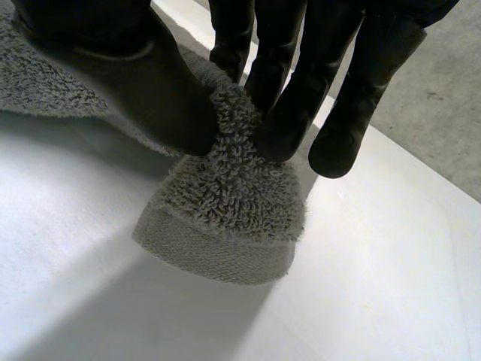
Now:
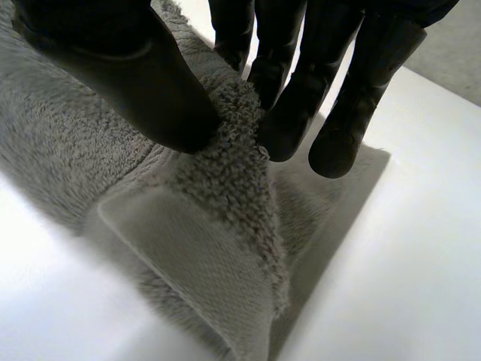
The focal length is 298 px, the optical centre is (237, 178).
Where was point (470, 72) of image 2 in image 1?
[393, 115]
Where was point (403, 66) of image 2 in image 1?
hidden
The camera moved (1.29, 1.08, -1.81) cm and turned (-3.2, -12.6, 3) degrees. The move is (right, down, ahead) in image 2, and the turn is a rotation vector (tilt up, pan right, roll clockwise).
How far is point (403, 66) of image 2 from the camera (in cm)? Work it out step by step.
Match in image 1: hidden, so can't triangulate
Depth: about 57.6 cm
